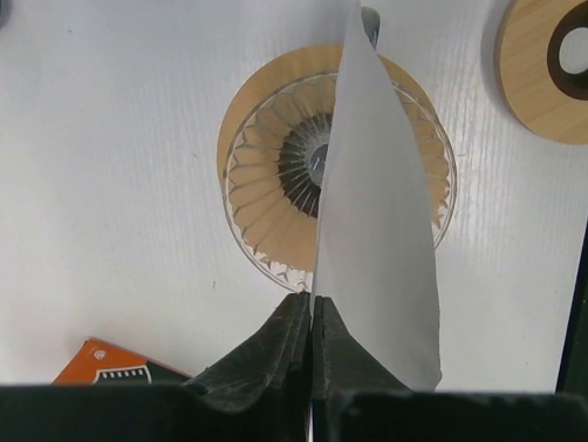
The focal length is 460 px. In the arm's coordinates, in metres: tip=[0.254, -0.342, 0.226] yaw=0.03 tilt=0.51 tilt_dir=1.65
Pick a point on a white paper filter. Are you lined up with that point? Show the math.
White paper filter: at (376, 255)
Where the gripper would land: (333, 168)
Error right in the picture ≈ 0.019 m
Error up in the picture ≈ 0.017 m, after correcting for the viewing angle (in raw pixels, the point is below the landing spot)
Picture right, in the arm's axes = (cos(yaw), sin(yaw)) = (cos(0.03), sin(0.03)) = (1.000, 0.030)
Picture up, in the arm's axes = (-sin(yaw), cos(yaw)) = (-0.030, 1.000)
Move = error right · picture right + error up · picture up = 0.019 · (1.000, 0.030) + 0.017 · (-0.030, 1.000) = (0.018, 0.018) m
Goal = tip + move = (0.254, -0.342) + (0.018, 0.018) = (0.272, -0.324) m
Distance to move = √(0.018² + 0.018²) = 0.025 m
Lined up (within 0.02 m)? 0.025 ≥ 0.02, so no
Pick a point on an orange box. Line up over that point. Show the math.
Orange box: at (101, 362)
Where the gripper would land: (333, 168)
Error right in the picture ≈ -0.195 m
Error up in the picture ≈ -0.163 m
Picture right, in the arm's axes = (cos(yaw), sin(yaw)) = (cos(0.03), sin(0.03)) = (1.000, 0.030)
Picture up, in the arm's axes = (-sin(yaw), cos(yaw)) = (-0.030, 1.000)
Move = error right · picture right + error up · picture up = -0.195 · (1.000, 0.030) + (-0.163) · (-0.030, 1.000) = (-0.190, -0.169) m
Goal = tip + move = (0.254, -0.342) + (-0.190, -0.169) = (0.064, -0.511) m
Distance to move = √((-0.190)² + (-0.169)²) = 0.254 m
Already lined up (within 0.02 m)? 0.254 ≥ 0.02, so no
